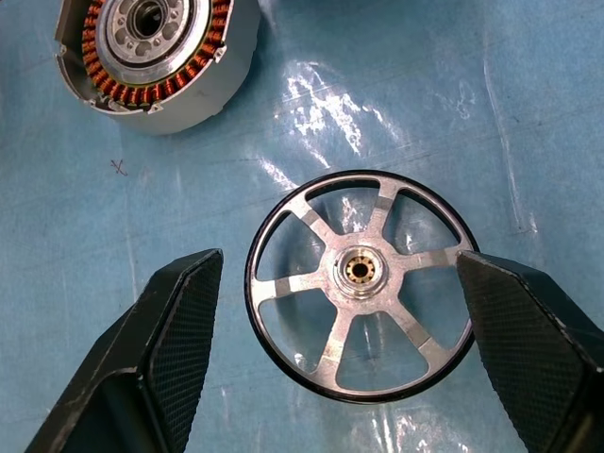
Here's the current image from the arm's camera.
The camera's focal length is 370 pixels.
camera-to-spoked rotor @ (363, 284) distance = 12.1 centimetres.
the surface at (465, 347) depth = 11.3 centimetres.
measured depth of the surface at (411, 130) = 14.8 centimetres.
